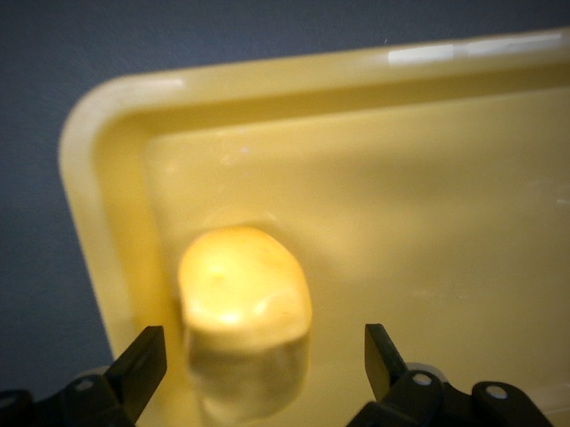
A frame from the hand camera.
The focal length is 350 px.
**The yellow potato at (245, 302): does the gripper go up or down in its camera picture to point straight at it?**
up

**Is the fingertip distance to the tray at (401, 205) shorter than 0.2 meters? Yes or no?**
Yes

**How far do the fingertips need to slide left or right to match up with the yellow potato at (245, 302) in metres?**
left 0.008

